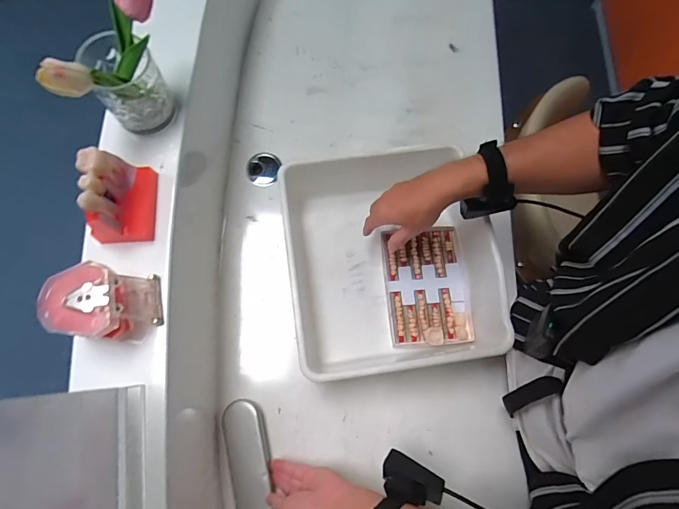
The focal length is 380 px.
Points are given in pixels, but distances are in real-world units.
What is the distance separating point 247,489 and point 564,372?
45.3 centimetres

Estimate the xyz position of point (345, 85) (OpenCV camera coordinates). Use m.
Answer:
(0.012, -0.340, 0.757)

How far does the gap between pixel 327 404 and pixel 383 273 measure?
23.2cm

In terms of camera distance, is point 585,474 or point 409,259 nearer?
point 585,474

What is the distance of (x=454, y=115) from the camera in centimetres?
77.3

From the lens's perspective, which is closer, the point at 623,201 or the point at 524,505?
the point at 623,201

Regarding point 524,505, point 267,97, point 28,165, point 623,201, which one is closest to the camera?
point 623,201

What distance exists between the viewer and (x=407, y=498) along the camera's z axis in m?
0.409

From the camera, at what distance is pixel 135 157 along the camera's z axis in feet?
1.725

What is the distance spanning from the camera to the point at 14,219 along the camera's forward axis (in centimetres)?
117.4

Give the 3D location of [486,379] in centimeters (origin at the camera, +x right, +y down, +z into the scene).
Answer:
(23.7, 20.2, 60.6)

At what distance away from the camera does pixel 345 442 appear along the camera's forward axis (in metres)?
0.575

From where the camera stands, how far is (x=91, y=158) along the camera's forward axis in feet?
1.277

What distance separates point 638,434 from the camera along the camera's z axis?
11.12 inches

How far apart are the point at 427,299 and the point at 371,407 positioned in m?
0.196

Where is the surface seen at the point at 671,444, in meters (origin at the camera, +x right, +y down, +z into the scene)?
(0.222, 0.128, 0.252)

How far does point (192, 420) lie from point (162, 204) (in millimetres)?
324

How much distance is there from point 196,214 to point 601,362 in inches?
24.90

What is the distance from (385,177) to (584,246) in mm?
336

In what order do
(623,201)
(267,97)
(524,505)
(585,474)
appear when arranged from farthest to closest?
(267,97) → (524,505) → (585,474) → (623,201)

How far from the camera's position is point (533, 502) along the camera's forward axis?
514mm

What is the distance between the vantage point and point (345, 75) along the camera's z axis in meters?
0.757

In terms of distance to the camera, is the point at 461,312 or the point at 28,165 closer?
the point at 461,312
